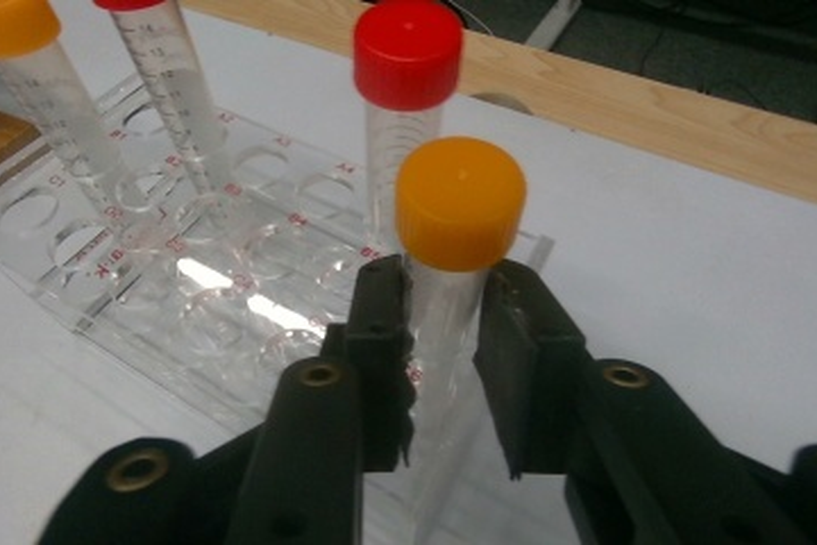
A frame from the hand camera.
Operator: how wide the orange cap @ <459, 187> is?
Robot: Around 0.6 inches across.
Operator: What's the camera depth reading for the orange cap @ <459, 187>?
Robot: That's 2.5 inches.
